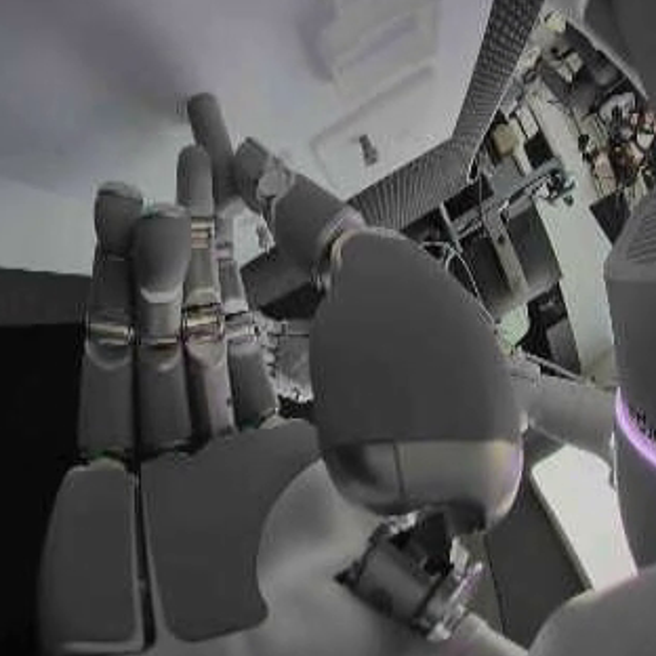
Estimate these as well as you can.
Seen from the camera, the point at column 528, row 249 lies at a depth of 126 cm.
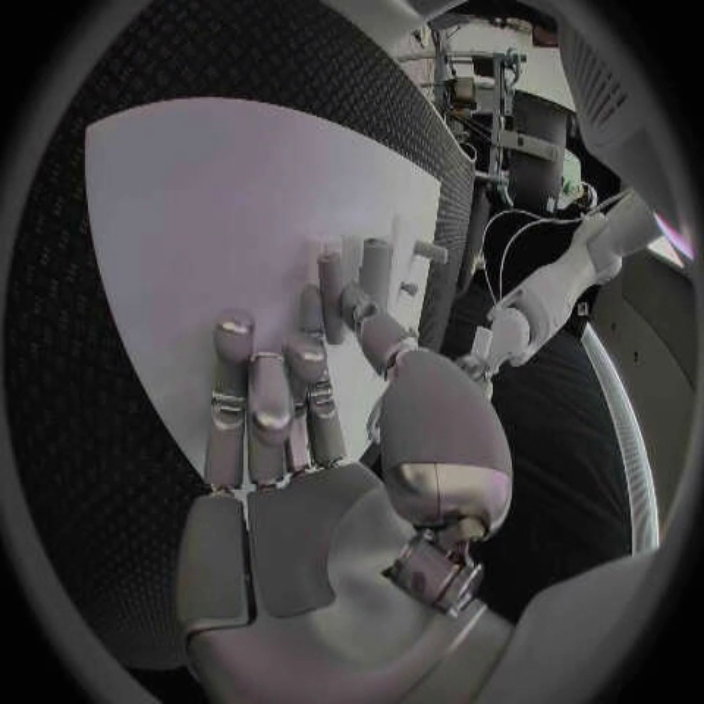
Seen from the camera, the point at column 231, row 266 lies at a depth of 9 cm.
